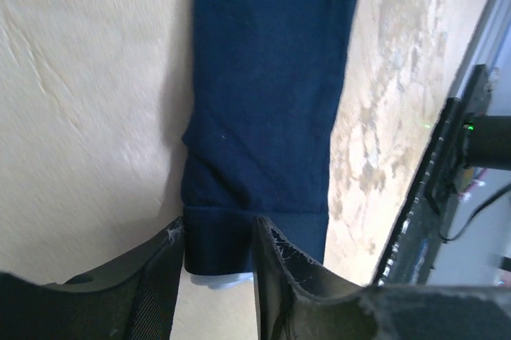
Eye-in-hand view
**Question:** After going 60 millimetres forward, am I still short of the fabric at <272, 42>?
**Answer:** Yes

**Question:** How far do I shift left or right to line up with the fabric in millimetres? A rough figure will do.
**Answer:** Right 25 millimetres

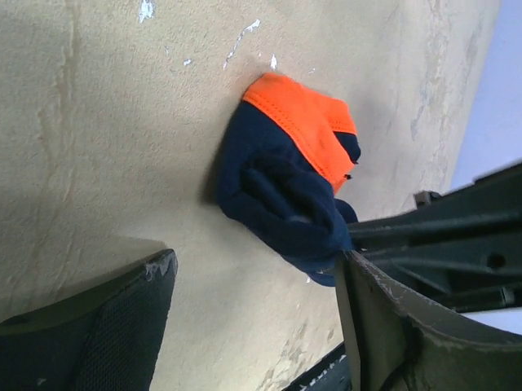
**Question:** After going 30 millimetres forward, am I still short of the fabric at <291, 148>?
**Answer:** Yes

**Question:** How far do I shift left or right to line up with the fabric at <291, 148> in millimetres? A rough figure will do.
**Answer:** Right 13 millimetres

